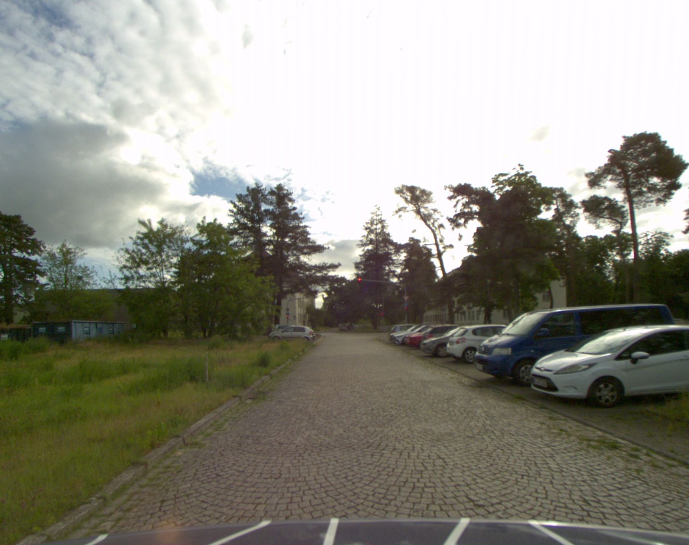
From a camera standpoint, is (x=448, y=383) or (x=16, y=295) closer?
(x=448, y=383)

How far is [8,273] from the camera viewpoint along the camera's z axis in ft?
170

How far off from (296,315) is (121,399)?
6513 cm

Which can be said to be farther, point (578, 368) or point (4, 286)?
point (4, 286)

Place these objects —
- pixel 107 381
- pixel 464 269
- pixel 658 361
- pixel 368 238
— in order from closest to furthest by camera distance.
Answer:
pixel 658 361 → pixel 107 381 → pixel 464 269 → pixel 368 238

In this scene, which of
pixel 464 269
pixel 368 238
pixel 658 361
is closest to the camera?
pixel 658 361

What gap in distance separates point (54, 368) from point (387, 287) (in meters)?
64.2

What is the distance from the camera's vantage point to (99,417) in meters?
6.26

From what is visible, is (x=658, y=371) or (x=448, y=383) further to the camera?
(x=448, y=383)

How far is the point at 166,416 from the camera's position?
6.59 m

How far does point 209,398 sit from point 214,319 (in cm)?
2511

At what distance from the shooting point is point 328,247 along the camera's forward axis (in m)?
55.6

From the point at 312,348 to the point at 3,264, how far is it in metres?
52.0

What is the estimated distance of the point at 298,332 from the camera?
106 feet

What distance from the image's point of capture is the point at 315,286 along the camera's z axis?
55.5m

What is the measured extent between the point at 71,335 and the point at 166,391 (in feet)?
67.0

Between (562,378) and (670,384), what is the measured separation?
179 centimetres

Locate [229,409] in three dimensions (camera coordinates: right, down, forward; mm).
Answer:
(-2300, 2730, 7361)

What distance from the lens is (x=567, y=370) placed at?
24.3 feet

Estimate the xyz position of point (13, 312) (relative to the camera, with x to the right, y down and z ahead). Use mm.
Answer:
(-44961, 5480, 51072)

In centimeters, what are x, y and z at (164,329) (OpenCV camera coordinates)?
(-1402, 447, 2931)

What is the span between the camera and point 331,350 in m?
24.0

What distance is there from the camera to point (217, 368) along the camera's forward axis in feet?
35.8
